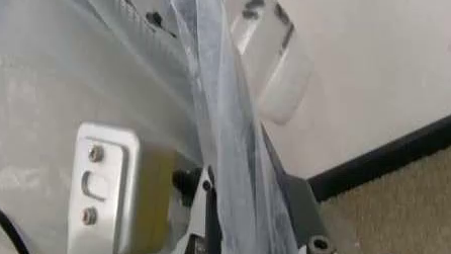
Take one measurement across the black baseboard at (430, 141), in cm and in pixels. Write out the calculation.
Physical size ≈ 4.5 cm
Opposite edges: (424, 127), (435, 152)
Apparent size = √((435 - 424)² + (152 - 127)²) = 27 px
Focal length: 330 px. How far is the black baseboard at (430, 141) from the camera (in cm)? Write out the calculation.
Distance from the camera = focal length × physical size / apparent size = 330 × 4.5 / 27 = 55.0 cm
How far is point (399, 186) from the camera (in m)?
0.549
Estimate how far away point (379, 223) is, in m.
0.535
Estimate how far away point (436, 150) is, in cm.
54.5
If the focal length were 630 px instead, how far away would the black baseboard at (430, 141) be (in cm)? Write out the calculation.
Distance from the camera = focal length × physical size / apparent size = 630 × 4.5 / 27 = 105.0 cm
